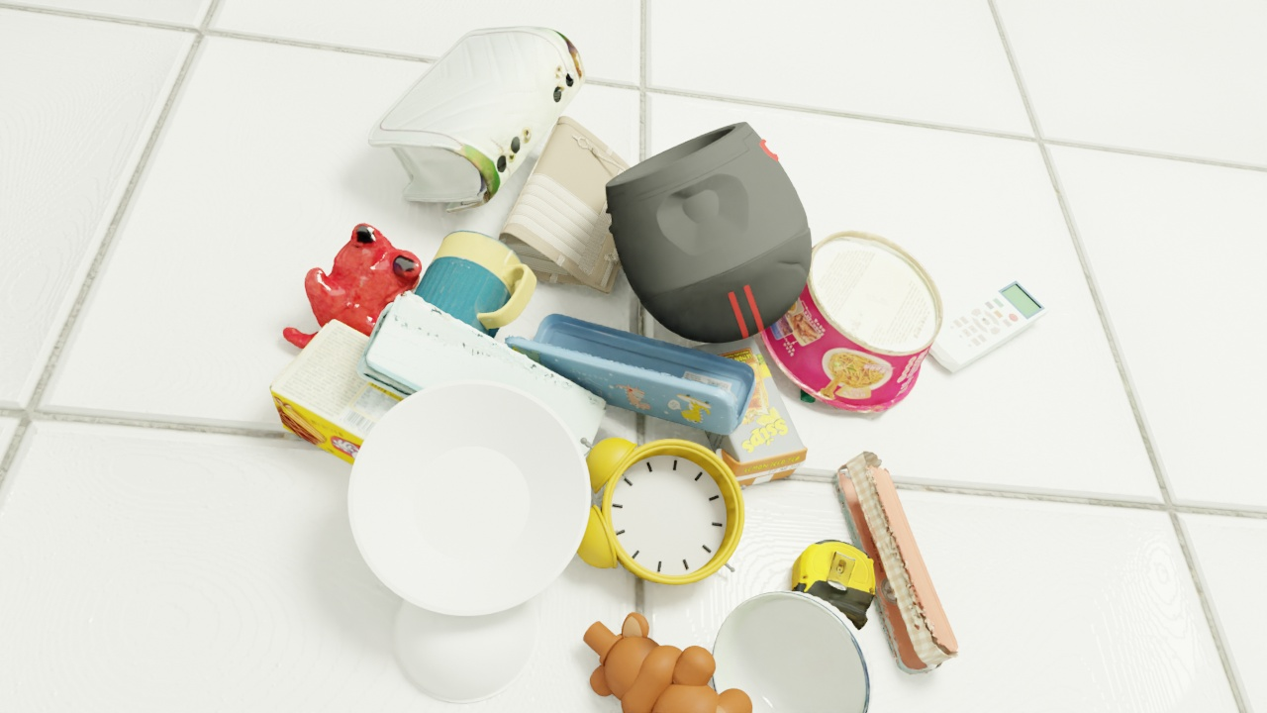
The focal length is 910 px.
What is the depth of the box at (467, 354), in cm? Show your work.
Edges: (374, 327), (595, 439)
Real size ≈ 20.0 cm
Size in pixels = √((595 − 374)² + (439 − 327)²) = 248 px
Distance = focal length × real size / size in pixels = 910 × 20.0 / 248 = 73.4 cm
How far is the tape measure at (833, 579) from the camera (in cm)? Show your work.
Edges: (797, 558), (872, 603)
Real size ≈ 7.1 cm
Size in pixels = √((872 − 797)² + (603 − 558)²) = 87 px
Distance = focal length × real size / size in pixels = 910 × 7.1 / 87 = 74.3 cm
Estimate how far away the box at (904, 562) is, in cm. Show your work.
Edges: (849, 460), (933, 668)
Real size ≈ 18.8 cm
Size in pixels = √((933 − 849)² + (668 − 460)²) = 224 px
Distance = focal length × real size / size in pixels = 910 × 18.8 / 224 = 76.4 cm
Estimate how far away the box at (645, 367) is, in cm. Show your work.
Edges: (507, 338), (748, 405)
Real size ≈ 21.4 cm
Size in pixels = √((748 − 507)² + (405 − 338)²) = 250 px
Distance = focal length × real size / size in pixels = 910 × 21.4 / 250 = 77.9 cm
